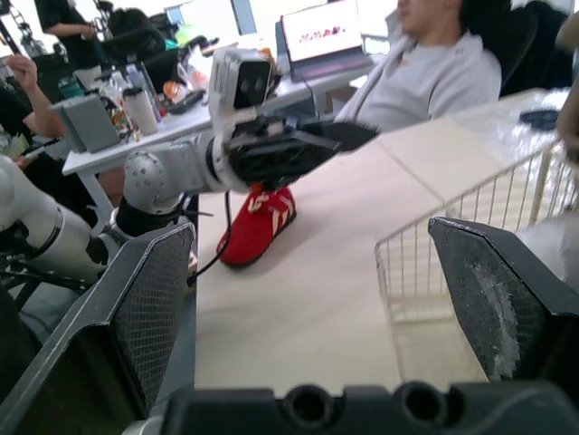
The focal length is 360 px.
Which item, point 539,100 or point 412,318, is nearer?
point 412,318

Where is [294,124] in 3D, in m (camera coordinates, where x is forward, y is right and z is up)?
(0.311, 0.003, 0.083)

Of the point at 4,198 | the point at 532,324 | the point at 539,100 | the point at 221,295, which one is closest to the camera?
the point at 532,324

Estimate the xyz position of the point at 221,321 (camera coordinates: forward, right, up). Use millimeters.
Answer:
(439, -87, -128)

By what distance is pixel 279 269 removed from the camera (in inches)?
19.43

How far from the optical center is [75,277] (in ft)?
1.231

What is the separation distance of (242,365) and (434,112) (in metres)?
0.811

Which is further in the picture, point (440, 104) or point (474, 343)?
point (440, 104)

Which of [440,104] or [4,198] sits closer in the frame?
[4,198]

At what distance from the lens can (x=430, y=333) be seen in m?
0.366

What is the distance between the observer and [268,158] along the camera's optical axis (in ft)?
0.940

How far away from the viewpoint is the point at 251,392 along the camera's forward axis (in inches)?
1.95

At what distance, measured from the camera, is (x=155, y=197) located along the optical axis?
0.368 meters

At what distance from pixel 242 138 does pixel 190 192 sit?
3.95 inches

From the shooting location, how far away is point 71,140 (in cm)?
124.6

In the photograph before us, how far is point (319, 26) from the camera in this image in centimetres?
152.1

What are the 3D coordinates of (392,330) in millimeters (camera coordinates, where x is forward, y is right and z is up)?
(378, 109, -120)

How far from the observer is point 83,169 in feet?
3.900

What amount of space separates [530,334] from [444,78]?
3.203 feet

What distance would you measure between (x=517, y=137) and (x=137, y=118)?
1167 millimetres

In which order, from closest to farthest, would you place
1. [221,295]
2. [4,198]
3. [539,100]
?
[4,198] → [221,295] → [539,100]

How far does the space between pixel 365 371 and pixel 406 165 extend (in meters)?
0.424

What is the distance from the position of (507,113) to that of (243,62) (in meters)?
0.691
